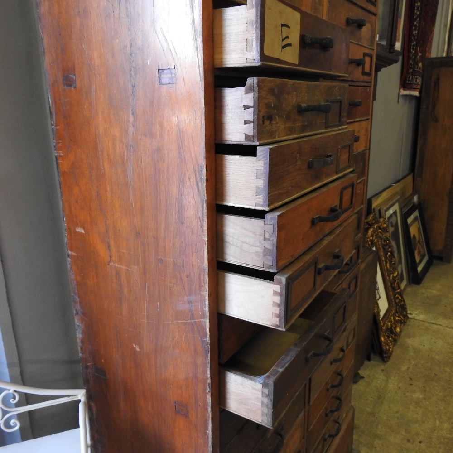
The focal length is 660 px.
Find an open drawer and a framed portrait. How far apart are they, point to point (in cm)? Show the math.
Open drawer: pixel (279, 361), depth ≈ 142.3 cm
Framed portrait: pixel (386, 286), depth ≈ 320.3 cm
Gap across the image ≈ 66.2 cm
Depth gap = 320.3 - 142.3 = 178.0 cm
Straight-line distance = √(gap across the image² + depth gap²) = √(66.2² + 178.0²) = 189.9 cm
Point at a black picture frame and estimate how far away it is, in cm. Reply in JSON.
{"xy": [417, 243], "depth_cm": 413.8}
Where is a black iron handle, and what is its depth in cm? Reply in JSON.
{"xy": [318, 41], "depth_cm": 137.2}
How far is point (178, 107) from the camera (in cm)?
125.2
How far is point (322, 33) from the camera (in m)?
1.398
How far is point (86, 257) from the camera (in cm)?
149.0
